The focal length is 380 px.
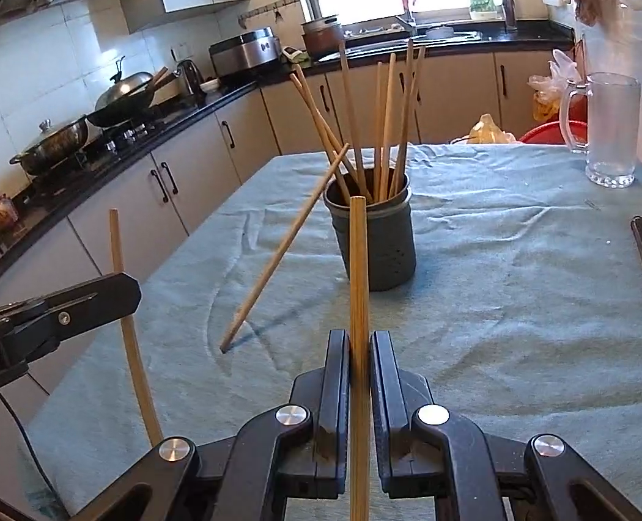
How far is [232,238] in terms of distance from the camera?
1.755 feet

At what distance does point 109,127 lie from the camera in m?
1.317

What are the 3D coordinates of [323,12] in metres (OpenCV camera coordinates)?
(-0.012, -1.473, 1.887)

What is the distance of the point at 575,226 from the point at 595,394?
0.736 ft

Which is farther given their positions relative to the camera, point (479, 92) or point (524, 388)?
point (479, 92)

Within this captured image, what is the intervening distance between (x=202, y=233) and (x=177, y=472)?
0.539 meters

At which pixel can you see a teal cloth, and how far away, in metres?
[543,310], 0.291 metres

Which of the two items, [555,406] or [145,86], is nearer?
[555,406]

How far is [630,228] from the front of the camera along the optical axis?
12.94 inches

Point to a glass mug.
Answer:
[607, 129]

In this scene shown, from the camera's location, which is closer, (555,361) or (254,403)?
(555,361)

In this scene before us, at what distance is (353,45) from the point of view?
72.16 inches

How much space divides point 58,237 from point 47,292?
155 mm

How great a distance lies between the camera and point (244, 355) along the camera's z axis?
0.349 metres

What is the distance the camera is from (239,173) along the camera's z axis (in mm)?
1603

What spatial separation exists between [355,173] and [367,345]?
0.275 m

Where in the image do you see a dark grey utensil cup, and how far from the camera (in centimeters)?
[376, 237], 33.1 centimeters

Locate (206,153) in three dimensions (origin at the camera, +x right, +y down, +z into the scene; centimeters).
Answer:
(-46.0, -42.0, 140.1)

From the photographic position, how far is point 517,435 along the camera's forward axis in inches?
8.42

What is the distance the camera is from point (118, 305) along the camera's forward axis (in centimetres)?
14.5
